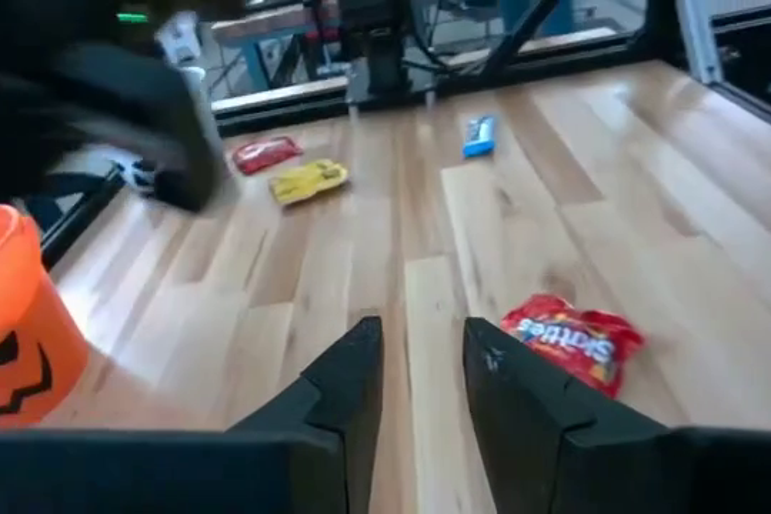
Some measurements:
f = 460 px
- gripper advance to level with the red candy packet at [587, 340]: 14 centimeters
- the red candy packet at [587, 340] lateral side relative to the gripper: Right
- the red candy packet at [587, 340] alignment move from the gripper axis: 11 centimeters to the right / 8 centimeters down
